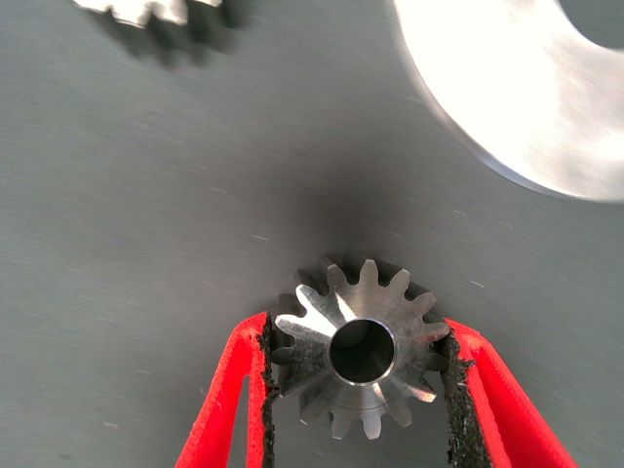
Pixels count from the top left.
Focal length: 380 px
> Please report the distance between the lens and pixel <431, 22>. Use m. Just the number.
0.104
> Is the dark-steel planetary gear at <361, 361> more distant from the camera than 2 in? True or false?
true
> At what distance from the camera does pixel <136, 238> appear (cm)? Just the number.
10.4
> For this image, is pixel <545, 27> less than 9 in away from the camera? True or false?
true
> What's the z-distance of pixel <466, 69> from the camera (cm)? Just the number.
10.6
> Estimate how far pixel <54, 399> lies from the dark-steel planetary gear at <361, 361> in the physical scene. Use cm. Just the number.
8.6
